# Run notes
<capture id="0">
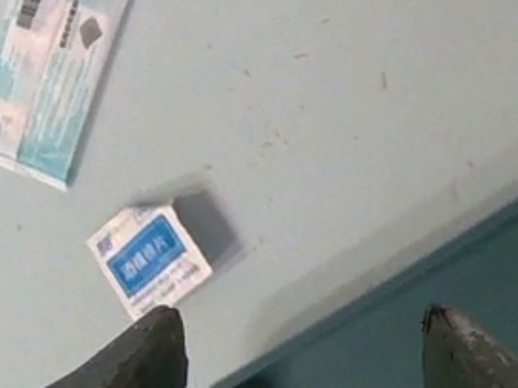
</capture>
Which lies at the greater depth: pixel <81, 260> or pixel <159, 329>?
pixel <81, 260>
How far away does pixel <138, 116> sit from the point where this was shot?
approx. 0.374 meters
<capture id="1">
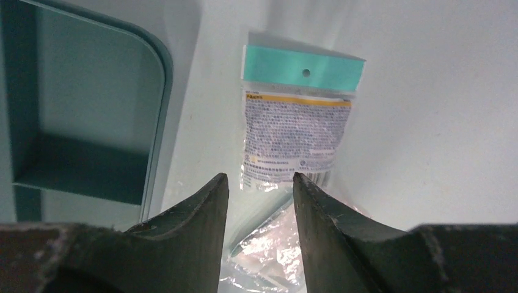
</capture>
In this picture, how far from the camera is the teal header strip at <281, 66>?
approx. 0.161 meters
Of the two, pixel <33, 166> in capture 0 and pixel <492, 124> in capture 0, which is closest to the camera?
pixel <492, 124> in capture 0
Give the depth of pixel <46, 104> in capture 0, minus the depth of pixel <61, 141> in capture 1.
0.218 meters
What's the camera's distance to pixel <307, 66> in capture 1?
approx. 0.162 meters
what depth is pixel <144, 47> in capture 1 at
approx. 0.149 meters
